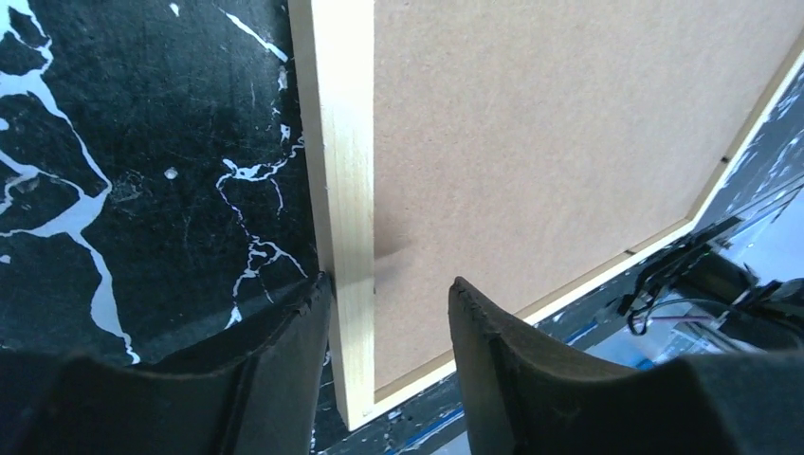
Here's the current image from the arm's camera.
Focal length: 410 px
Question: Tell me the sideways offset of the wood strip seen at 330,24 relative to the end effector.
Answer: 0.012 metres left

Question: 0.1 metres forward along the gripper axis — would that still leave it short of the brown board seen at 562,108?
Options: No | Yes
Answer: No

Question: Is the gripper to the left of the brown board seen at 562,108 in the image?
Options: No | Yes
Answer: Yes

Question: How far forward, along the gripper's axis, is the wood strip seen at 330,24 from the tips of the jaws?
Options: 0.012 metres | 0.025 metres
Answer: 0.012 metres

